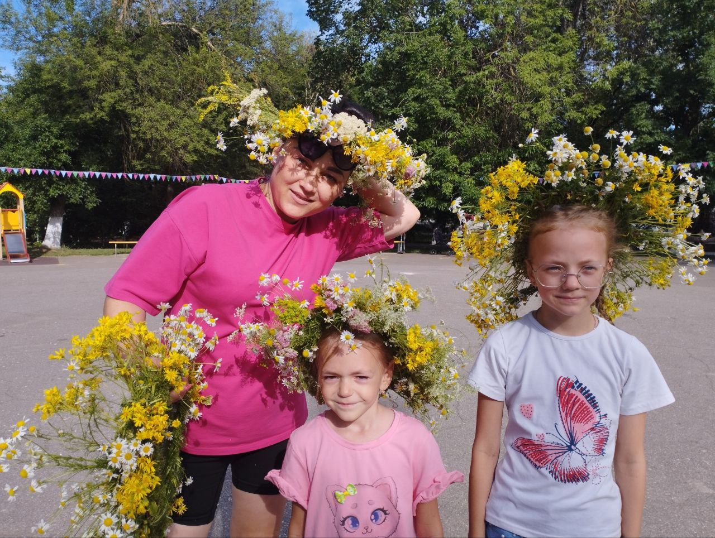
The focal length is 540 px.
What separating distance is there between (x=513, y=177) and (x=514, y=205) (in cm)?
10

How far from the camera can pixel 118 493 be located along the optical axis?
1.61 metres

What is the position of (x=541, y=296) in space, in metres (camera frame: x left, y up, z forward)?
(-0.63, -0.09, 1.84)

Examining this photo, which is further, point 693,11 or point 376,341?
point 693,11

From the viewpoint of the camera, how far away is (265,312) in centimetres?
193

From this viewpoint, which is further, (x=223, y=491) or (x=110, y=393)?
(x=223, y=491)

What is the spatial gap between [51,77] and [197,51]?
6.59 meters

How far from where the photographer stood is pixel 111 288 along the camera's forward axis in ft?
5.86

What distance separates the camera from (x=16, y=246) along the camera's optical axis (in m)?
16.2

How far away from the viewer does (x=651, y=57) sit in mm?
19000

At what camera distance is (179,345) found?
172 centimetres

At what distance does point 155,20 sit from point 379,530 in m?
23.9

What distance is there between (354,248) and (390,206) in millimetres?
230

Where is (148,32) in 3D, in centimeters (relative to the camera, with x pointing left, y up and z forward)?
(828, 937, 2127)

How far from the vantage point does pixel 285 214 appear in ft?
6.57

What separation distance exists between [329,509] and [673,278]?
1352 centimetres

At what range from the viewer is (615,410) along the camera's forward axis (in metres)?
1.71

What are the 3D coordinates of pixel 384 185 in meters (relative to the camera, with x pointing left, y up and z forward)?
(-0.11, 0.33, 2.12)

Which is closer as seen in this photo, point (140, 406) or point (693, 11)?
point (140, 406)

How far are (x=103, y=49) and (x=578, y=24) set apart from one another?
18860mm

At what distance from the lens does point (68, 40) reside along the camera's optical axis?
65.3 ft

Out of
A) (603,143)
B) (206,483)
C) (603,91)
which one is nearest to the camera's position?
(206,483)

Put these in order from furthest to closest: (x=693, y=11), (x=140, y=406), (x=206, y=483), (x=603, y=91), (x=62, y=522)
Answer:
1. (x=603, y=91)
2. (x=693, y=11)
3. (x=62, y=522)
4. (x=206, y=483)
5. (x=140, y=406)
